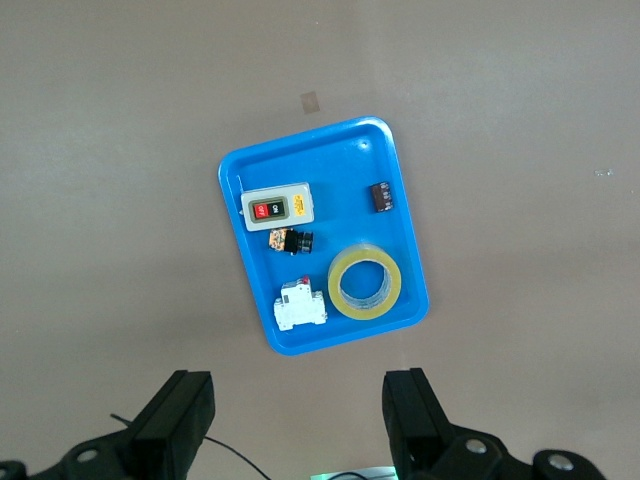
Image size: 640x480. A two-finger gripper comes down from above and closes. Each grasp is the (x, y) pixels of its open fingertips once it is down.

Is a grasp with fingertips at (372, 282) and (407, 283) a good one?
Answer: Yes

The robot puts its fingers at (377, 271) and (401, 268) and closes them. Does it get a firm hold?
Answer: Yes

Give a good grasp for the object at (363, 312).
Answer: [[377, 272], [400, 262]]

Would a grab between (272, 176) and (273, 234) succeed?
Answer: Yes

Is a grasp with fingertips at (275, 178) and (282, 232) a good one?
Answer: Yes

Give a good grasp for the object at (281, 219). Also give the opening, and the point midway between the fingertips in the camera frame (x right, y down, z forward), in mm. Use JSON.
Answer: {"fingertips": [[275, 179], [283, 231]], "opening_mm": 78, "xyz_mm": [-66, -58, 585]}

